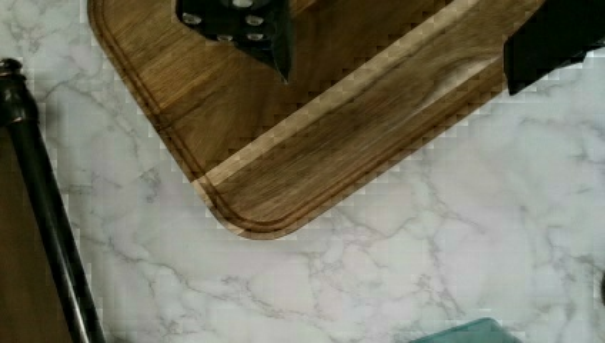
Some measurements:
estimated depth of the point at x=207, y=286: 0.411 meters.
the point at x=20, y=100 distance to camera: 0.357 meters.
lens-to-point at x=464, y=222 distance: 0.395 meters.
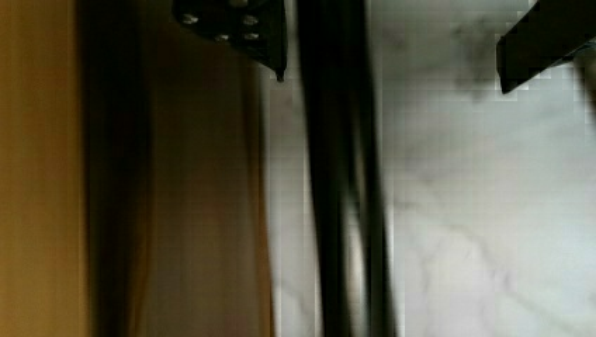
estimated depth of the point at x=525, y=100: 0.189 meters.
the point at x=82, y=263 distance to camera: 0.092 meters.
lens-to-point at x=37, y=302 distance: 0.091 meters.
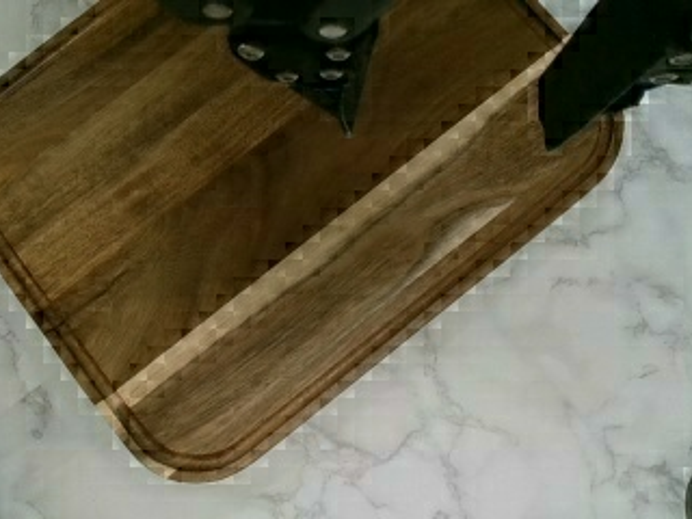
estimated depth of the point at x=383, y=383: 0.433 meters.
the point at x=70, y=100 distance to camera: 0.451 meters.
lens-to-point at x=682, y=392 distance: 0.429 meters.
